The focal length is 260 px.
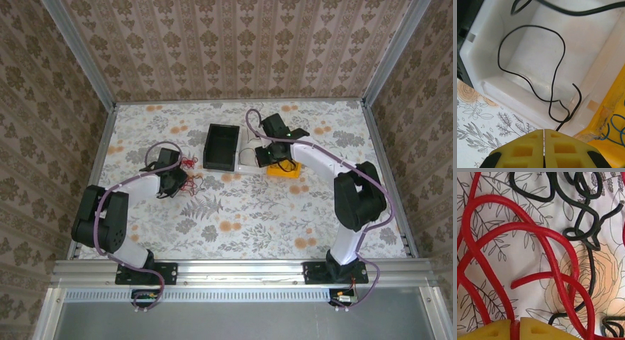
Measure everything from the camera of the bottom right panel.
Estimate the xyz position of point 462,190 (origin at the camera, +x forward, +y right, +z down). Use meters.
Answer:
(0.085, -0.027, -0.023)

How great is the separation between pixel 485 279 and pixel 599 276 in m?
0.056

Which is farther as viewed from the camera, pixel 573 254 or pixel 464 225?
pixel 573 254

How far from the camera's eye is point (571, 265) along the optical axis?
116 millimetres

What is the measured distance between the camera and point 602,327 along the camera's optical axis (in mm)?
136

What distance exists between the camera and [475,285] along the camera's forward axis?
9.7 centimetres

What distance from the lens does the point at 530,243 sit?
10.4cm

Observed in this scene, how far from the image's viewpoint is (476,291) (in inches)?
3.52

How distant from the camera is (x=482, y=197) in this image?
0.086m

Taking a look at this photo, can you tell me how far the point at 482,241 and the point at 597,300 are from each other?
69mm

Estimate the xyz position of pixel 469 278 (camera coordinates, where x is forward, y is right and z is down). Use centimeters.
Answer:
(9.5, -2.7, 0.8)

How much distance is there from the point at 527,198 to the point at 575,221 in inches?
0.98

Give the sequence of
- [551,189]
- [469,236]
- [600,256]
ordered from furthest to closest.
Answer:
1. [600,256]
2. [551,189]
3. [469,236]

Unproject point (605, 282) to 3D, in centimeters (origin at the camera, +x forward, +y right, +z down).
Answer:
(12.9, 3.1, 1.3)

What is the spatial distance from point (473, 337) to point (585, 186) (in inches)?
2.88

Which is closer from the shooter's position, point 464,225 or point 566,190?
point 464,225

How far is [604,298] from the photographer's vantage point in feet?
0.431

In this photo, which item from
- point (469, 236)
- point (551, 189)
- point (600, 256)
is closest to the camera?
point (469, 236)

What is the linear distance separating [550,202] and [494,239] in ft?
0.090

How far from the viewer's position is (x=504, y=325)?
8.4 cm

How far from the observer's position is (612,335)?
14.1 centimetres

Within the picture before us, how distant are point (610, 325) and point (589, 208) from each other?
0.064m

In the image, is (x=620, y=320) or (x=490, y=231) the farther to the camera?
(x=620, y=320)
